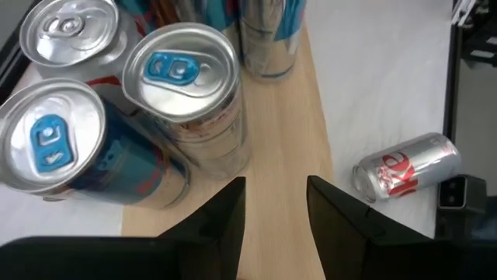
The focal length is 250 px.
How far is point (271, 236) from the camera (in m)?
0.214
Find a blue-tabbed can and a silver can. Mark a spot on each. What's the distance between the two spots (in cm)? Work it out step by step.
Blue-tabbed can: at (78, 155), depth ~ 10.4 cm
Silver can: at (420, 162), depth ~ 31.1 cm
Difference across the image ~ 28.4 cm
Depth difference = 31.1 - 10.4 = 20.7 cm
Straight-line distance = sqrt(difference across the image**2 + depth difference**2) = sqrt(28.4**2 + 20.7**2) = 35.1 cm
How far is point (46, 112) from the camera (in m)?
0.111
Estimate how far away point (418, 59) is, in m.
0.425
